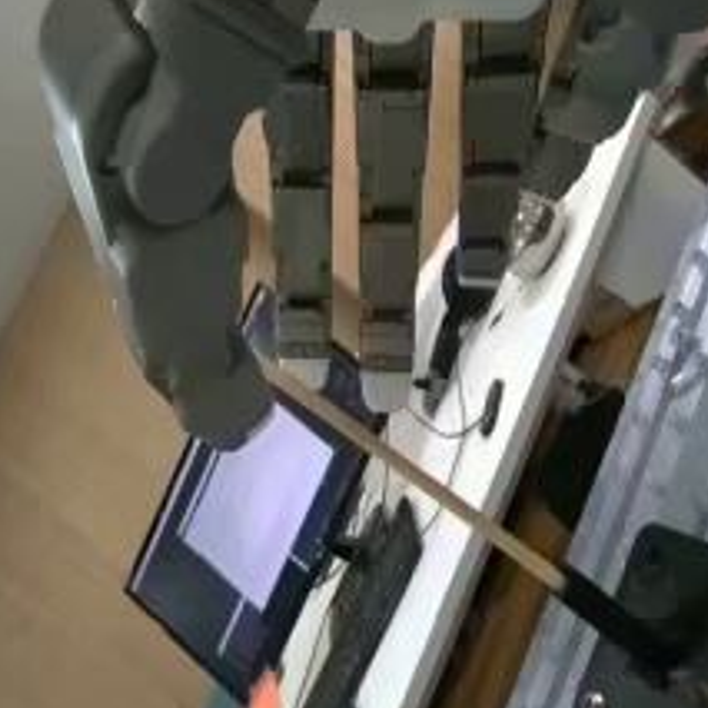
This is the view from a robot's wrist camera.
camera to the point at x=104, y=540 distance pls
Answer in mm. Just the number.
2413
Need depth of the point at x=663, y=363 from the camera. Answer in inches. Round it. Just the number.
9
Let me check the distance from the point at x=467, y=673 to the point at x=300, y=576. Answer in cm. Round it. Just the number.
112
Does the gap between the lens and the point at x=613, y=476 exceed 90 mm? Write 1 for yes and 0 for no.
1
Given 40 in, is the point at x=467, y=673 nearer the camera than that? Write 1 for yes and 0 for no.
0
